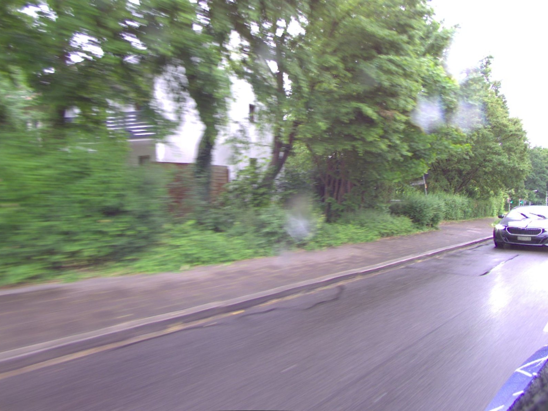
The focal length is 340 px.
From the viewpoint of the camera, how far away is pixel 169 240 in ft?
22.0

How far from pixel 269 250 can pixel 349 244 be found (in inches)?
134

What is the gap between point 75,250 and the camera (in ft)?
17.6

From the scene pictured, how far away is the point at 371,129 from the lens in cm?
874

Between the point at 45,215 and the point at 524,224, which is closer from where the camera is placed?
the point at 45,215

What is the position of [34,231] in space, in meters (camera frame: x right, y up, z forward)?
(-3.54, -0.36, 4.83)

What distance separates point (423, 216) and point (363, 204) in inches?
109

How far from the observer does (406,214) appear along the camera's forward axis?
650 inches

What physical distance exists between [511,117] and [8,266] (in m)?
36.2

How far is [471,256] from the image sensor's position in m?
10.0

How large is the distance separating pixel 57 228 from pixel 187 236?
103 inches

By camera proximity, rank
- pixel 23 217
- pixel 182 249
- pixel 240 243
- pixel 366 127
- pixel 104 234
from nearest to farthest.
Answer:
pixel 23 217 < pixel 104 234 < pixel 182 249 < pixel 240 243 < pixel 366 127

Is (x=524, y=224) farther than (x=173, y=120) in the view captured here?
Yes

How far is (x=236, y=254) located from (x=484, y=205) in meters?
34.5

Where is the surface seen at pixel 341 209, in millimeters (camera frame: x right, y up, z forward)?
(3216, -182, 16397)

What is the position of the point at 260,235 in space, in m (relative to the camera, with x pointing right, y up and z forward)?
(-0.36, -0.73, 8.75)

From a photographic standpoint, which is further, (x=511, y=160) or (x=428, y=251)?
(x=511, y=160)

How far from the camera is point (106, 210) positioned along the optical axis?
5.59 metres

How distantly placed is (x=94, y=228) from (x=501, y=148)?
2993cm

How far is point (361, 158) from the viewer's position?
1054 cm

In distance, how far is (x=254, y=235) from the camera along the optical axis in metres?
8.35

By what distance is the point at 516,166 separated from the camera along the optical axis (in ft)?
98.9

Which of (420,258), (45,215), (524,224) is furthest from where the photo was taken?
(524,224)
